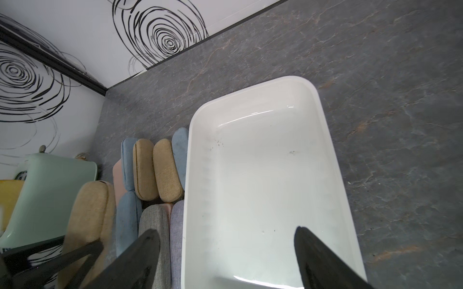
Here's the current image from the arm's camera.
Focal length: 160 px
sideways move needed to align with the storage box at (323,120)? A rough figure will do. 139mm right
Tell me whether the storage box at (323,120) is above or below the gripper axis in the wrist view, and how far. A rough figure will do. 11mm up
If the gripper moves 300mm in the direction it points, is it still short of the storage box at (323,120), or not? no
